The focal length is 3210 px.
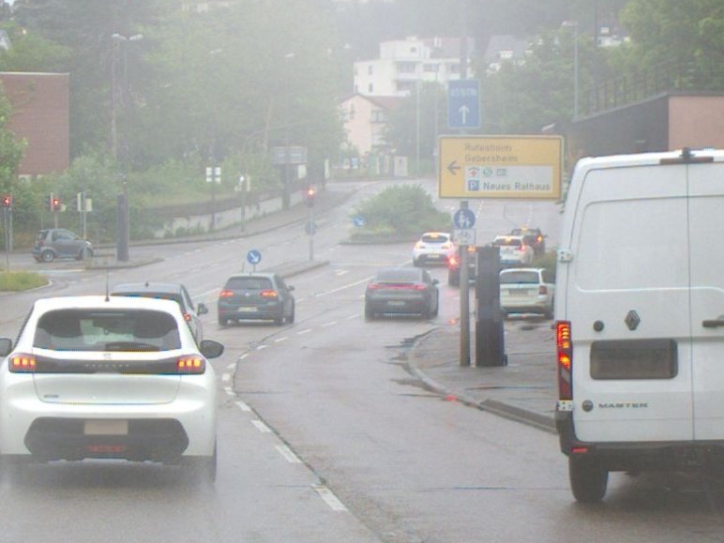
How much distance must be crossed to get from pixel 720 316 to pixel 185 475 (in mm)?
4030

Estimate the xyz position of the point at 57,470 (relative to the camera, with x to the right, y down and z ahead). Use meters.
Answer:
(-2.23, 1.45, 23.47)

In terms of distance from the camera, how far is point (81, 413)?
76.3 feet

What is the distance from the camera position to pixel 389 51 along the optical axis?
195 ft

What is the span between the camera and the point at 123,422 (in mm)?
23297

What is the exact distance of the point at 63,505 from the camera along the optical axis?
21086 mm

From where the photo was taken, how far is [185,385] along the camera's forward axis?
23452mm

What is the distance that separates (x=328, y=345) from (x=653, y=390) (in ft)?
121

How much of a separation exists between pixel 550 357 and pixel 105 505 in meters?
3.35

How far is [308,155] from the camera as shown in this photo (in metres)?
59.4

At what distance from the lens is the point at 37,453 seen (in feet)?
76.4

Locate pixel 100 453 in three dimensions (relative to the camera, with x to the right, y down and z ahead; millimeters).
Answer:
(-1953, 1357, 24018)

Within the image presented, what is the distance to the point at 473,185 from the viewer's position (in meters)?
59.4

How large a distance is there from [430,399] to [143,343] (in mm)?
36129

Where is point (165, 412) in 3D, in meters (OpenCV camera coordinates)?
(-1.43, 1.02, 23.33)

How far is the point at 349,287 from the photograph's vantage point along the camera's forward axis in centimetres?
5940
